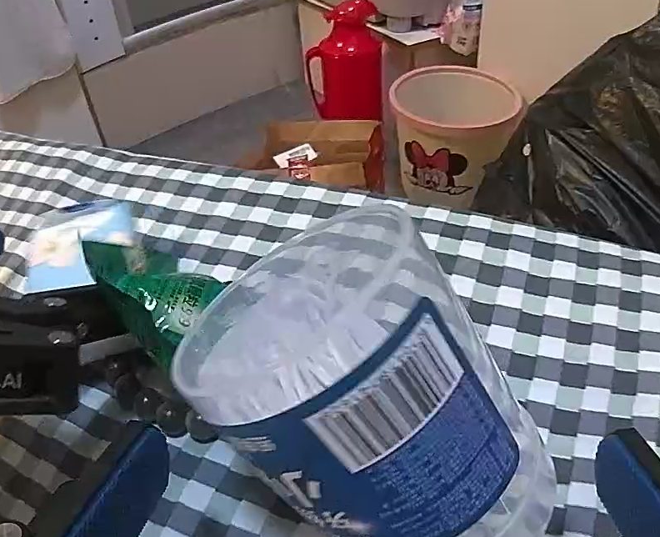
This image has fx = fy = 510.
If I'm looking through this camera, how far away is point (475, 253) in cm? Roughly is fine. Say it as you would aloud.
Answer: twenty-one centimetres
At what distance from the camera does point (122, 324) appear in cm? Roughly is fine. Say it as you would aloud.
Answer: sixteen centimetres
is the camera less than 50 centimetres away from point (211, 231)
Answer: yes
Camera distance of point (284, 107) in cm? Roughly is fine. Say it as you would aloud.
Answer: one hundred thirty-two centimetres
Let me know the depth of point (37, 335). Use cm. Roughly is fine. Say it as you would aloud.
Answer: twelve centimetres
